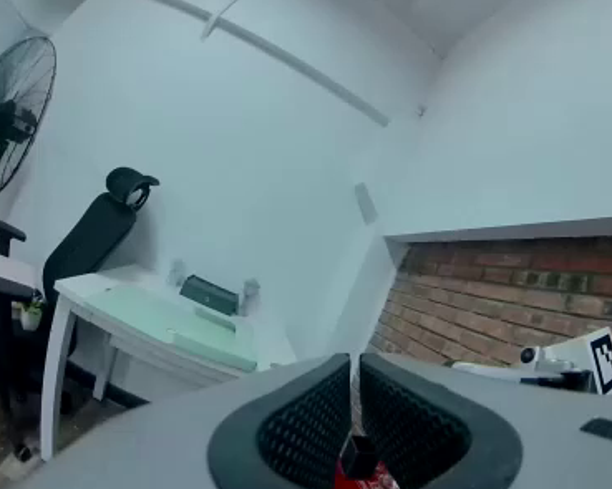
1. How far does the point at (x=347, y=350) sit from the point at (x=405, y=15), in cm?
236.7 centimeters or so.
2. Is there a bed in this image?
No
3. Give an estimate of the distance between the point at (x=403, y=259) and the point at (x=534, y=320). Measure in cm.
~77.8 centimeters
